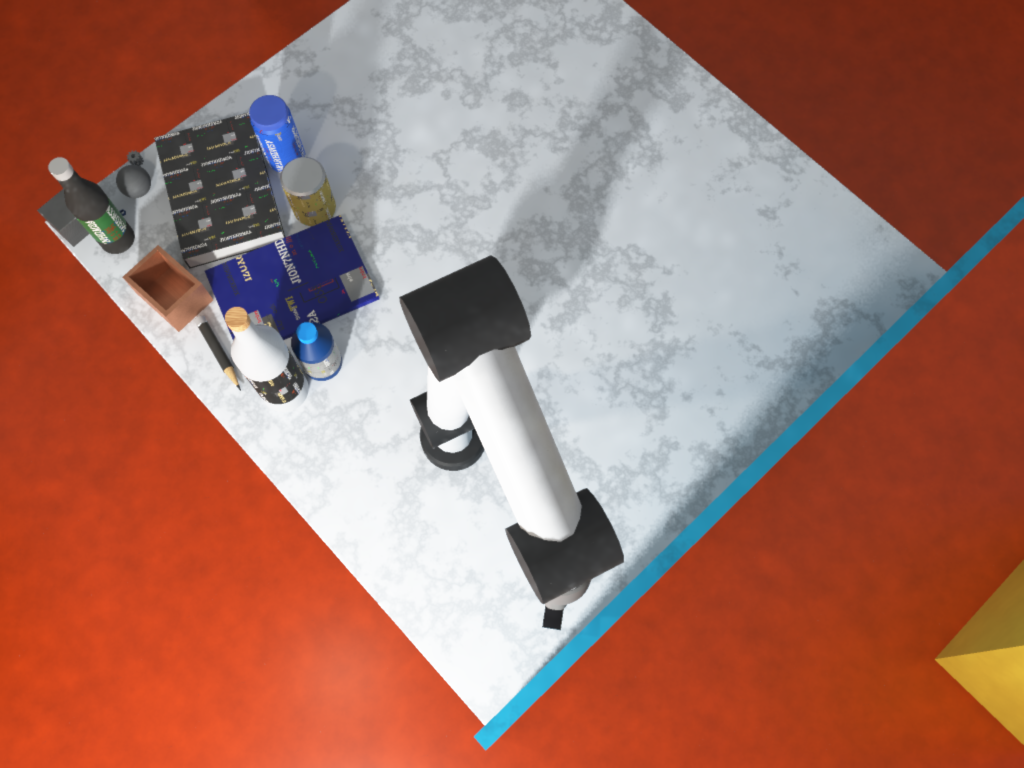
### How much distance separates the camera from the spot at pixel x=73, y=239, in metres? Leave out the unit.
1.66

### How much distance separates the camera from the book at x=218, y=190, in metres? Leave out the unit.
1.67

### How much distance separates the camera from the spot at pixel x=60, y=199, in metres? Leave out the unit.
1.64

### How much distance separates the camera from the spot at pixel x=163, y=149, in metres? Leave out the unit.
1.70

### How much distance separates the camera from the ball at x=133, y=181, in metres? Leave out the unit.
1.66

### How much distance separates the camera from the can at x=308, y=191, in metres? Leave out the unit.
1.59

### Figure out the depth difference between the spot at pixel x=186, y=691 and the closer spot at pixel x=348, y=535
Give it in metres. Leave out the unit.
0.59

